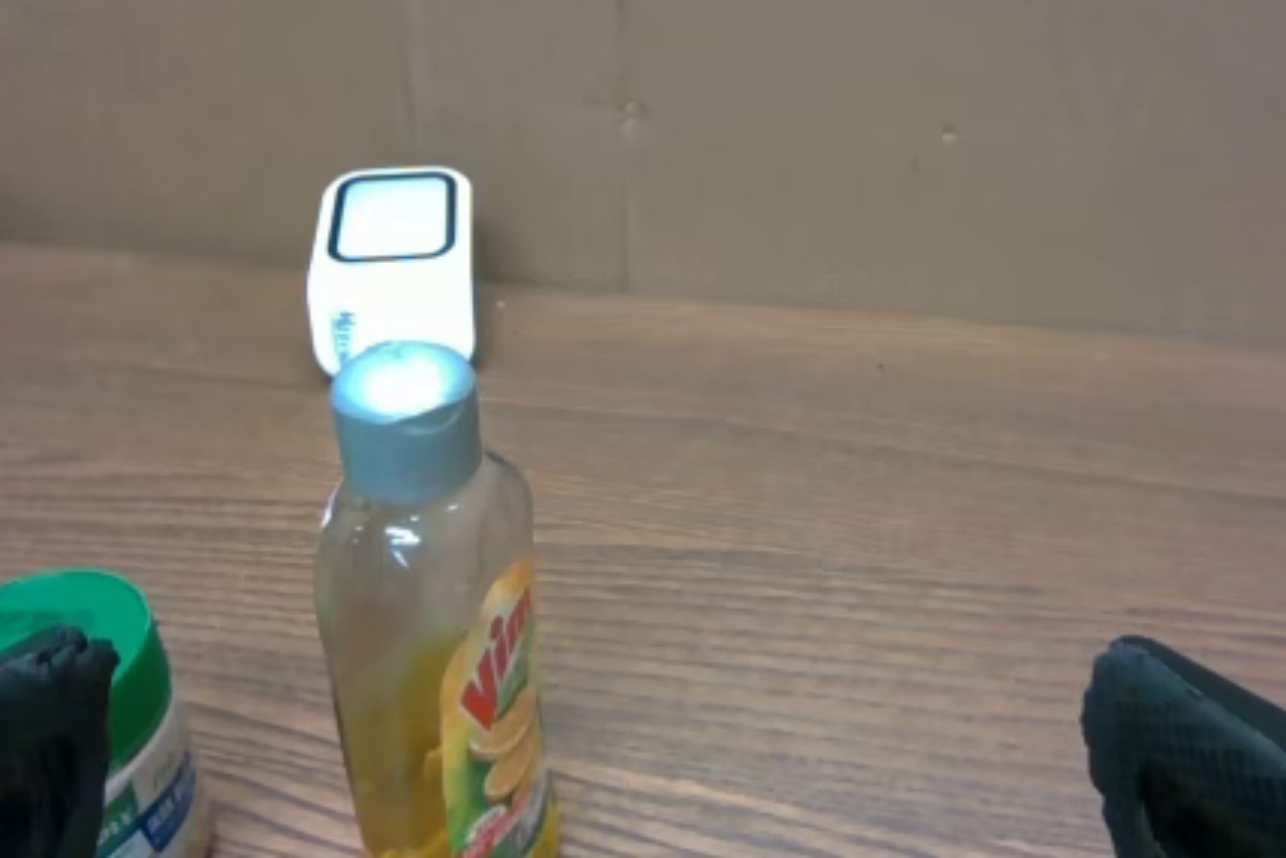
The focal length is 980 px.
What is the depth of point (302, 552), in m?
0.414
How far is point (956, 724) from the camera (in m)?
0.324
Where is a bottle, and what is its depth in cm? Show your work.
Pixel: (426, 552)
Opposite edges: (321, 619), (531, 600)
Span in pixels = √((531 − 321)² + (619 − 600)²) = 211 px
Actual span ≈ 4.7 cm
Distance = focal length × actual span ÷ span in pixels = 980 × 4.7 ÷ 211 = 21.8 cm
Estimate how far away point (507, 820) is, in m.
0.247
